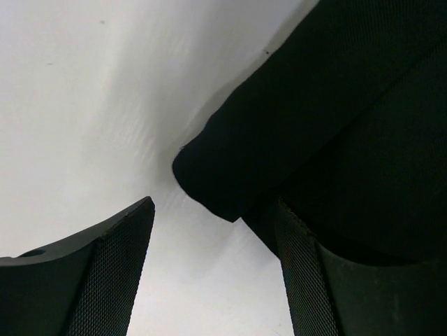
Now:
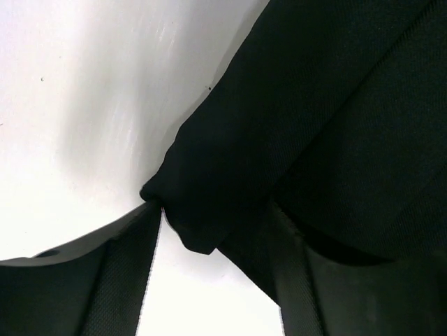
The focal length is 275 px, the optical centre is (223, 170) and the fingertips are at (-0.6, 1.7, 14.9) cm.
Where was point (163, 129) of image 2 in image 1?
[213, 89]
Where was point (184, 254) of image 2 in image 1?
[207, 216]
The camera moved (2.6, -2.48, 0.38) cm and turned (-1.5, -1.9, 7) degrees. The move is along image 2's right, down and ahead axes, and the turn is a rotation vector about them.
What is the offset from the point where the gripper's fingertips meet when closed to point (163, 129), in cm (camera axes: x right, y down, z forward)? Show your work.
Same point in image 1: (213, 89)
Lens distortion: small
Corrected for the turn = (213, 89) rotated by (1.5, 1.9, -7) degrees = (212, 83)
Shift in x = 212 - 163 = 49 px
Pixels from centre = 212 - 223 = -11 px
Depth = (focal length * move right - pixels from centre * move ahead) / shift = (275 * 2.6 - (-11) * 0.38) / 49 = (715 - (-4.18)) / 49 = 719.18 / 49 = 14.7 cm
Right of the camera = (x - centre x) * depth / focal length = (163 - 223) * 14.7 / 275 = -3.2 cm
Down from the camera = (y - centre y) * depth / focal length = (129 - 170) * 14.7 / 275 = -2.2 cm
From the fingertips = (right, down, depth) - fingertips = (-3.2, -2.2, 14.7) - (-0.6, 1.7, 14.9) = (-2.6, -3.9, -0.2) cm
Between the fingers? no
